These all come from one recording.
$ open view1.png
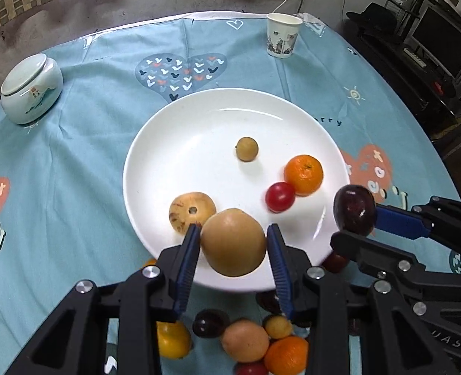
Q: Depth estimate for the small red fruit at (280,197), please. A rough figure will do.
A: 232 mm.
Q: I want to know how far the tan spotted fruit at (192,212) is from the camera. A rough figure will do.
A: 209 mm.
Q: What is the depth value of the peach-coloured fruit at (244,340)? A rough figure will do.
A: 171 mm.
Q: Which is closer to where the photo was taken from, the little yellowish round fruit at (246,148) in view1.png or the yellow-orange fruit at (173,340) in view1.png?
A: The yellow-orange fruit.
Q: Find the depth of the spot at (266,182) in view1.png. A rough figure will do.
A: 267 mm.
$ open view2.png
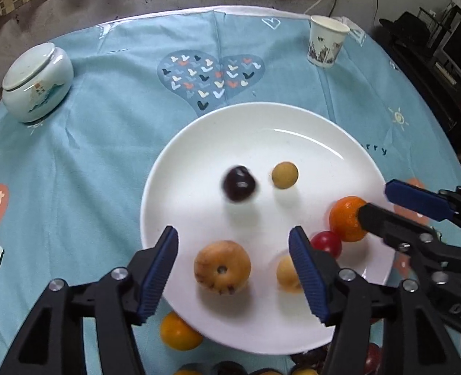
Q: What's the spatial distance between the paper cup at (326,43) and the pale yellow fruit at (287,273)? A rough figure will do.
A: 352 mm.
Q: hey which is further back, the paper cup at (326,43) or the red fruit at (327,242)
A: The paper cup.
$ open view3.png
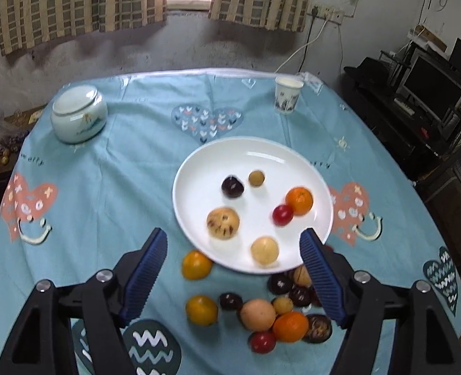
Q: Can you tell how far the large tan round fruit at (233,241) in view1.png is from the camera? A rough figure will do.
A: 113 mm.
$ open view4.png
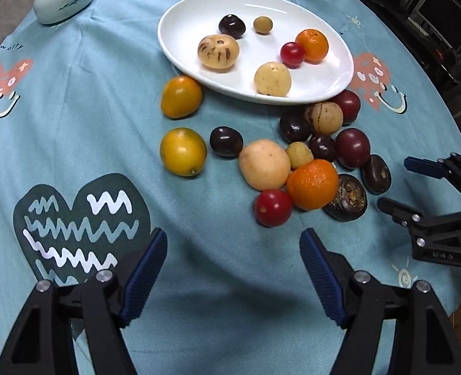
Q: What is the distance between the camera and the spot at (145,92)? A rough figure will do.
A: 219 mm.
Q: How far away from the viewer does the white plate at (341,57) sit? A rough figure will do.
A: 250 mm.
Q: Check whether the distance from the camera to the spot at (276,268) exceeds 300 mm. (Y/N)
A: N.
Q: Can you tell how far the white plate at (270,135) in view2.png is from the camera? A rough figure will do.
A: 254 mm.
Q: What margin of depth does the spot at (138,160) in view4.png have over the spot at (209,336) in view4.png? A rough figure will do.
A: 40 mm.
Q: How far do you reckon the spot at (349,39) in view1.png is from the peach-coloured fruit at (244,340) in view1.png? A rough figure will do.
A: 1419 mm.
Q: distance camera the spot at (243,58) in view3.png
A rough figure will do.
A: 1072 mm.
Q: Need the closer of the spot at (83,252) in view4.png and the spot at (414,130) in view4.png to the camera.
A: The spot at (83,252) in view4.png.
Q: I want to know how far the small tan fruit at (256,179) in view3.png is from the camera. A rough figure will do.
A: 380 mm.
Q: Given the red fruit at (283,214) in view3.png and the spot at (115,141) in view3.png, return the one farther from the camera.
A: The spot at (115,141) in view3.png.
